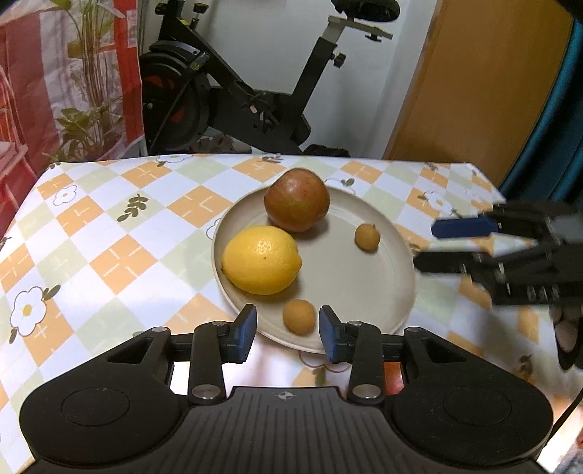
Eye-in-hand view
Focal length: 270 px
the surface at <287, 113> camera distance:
868mm.
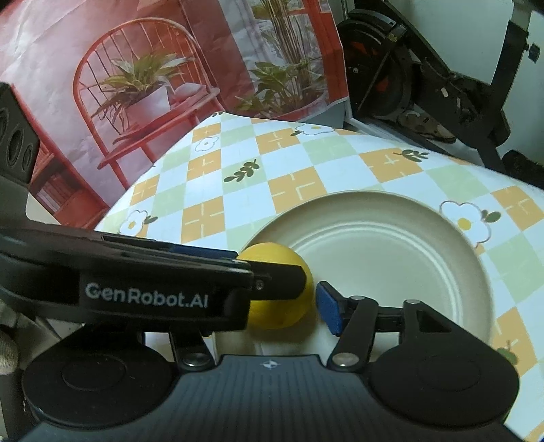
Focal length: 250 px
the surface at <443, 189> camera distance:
204mm.
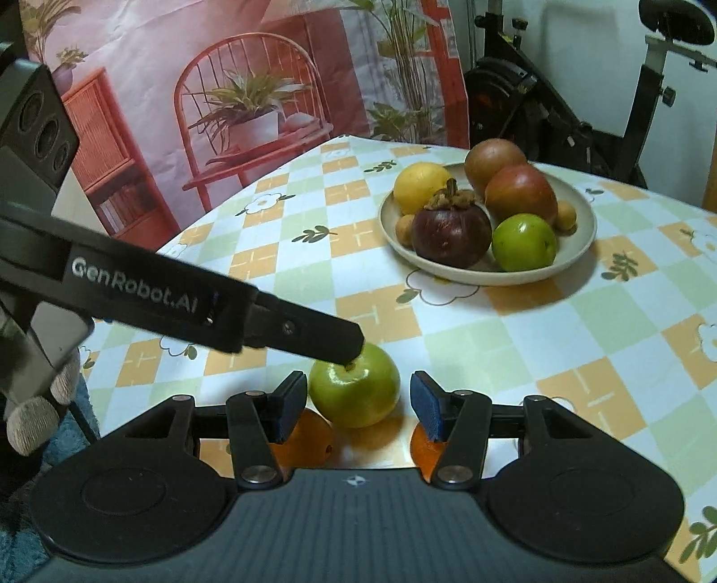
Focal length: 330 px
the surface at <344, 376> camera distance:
139mm.
